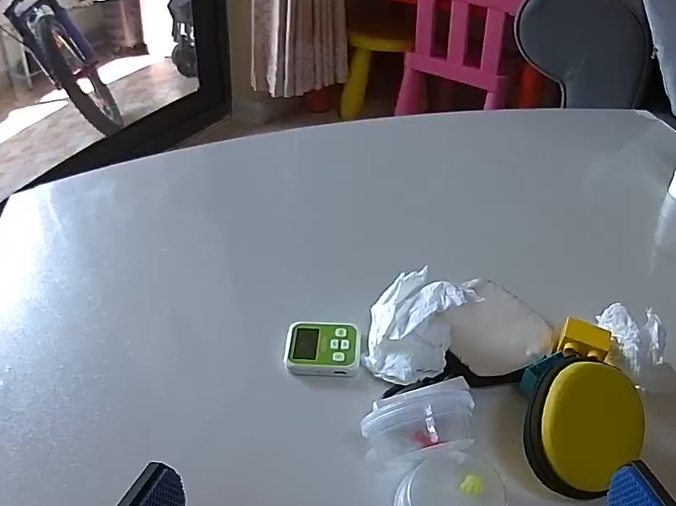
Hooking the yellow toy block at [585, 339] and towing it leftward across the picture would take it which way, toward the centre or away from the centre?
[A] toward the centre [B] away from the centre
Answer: A
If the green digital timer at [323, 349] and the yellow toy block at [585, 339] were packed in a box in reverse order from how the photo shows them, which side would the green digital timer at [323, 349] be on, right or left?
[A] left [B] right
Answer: B
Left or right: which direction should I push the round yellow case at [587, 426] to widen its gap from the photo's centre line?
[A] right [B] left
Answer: A
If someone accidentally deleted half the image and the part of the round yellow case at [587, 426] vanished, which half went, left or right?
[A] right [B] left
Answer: A
